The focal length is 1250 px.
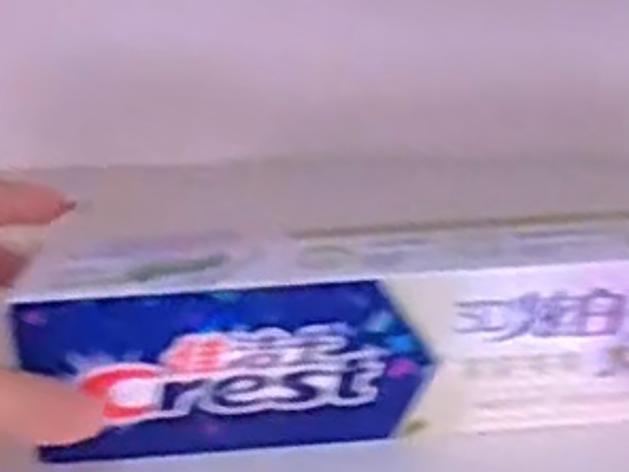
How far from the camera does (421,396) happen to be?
37.7cm

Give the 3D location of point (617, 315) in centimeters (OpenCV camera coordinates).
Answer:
(8.8, 2.4, 36.0)

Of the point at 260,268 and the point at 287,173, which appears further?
the point at 287,173

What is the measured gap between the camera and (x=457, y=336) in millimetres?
367

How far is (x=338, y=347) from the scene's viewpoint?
37.1cm

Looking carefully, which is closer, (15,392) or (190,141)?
(15,392)

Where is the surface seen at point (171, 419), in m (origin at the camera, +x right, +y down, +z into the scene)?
(-0.041, 0.054, 0.381)

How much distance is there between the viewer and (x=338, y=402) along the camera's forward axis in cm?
37.8

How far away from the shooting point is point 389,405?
0.38 metres

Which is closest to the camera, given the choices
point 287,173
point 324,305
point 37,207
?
point 324,305

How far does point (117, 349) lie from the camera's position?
378 mm

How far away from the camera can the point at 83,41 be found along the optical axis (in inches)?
30.06

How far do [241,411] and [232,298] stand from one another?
0.04 meters

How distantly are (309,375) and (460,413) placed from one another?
4.7 centimetres

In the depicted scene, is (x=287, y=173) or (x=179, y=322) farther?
(x=287, y=173)

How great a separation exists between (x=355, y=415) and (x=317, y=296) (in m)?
0.04

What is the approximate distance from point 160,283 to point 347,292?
0.05 meters

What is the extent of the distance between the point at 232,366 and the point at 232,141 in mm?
407

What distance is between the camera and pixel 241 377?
14.80 inches

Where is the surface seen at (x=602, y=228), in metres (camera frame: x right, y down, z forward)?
(0.089, -0.002, 0.381)

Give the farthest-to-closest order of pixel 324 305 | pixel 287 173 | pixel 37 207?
pixel 287 173, pixel 37 207, pixel 324 305

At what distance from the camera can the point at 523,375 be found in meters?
0.37

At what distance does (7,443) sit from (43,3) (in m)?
0.42
